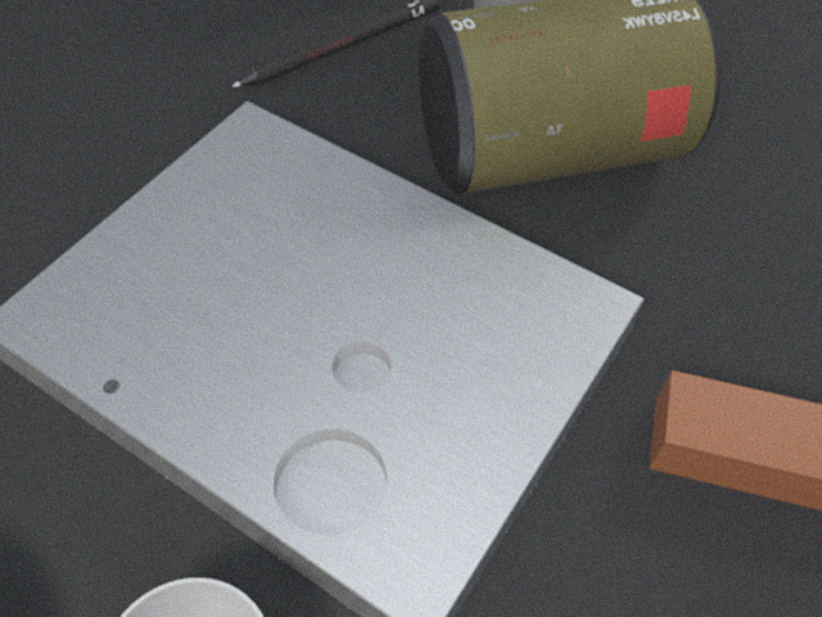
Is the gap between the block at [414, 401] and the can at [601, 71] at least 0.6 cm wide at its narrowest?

Yep

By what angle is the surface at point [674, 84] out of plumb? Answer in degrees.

36°

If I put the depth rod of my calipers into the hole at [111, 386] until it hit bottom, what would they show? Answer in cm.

0.7 cm

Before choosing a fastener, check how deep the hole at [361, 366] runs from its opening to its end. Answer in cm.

0.8 cm

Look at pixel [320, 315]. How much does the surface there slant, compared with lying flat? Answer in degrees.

0°

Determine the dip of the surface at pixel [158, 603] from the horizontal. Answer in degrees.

83°

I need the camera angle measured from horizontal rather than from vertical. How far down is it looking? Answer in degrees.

54°

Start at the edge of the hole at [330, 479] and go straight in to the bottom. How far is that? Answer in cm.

0.8 cm

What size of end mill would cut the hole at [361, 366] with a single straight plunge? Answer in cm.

2.1 cm

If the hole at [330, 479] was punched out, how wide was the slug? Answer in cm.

3.6 cm

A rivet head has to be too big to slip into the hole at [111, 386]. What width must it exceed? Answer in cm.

0.6 cm

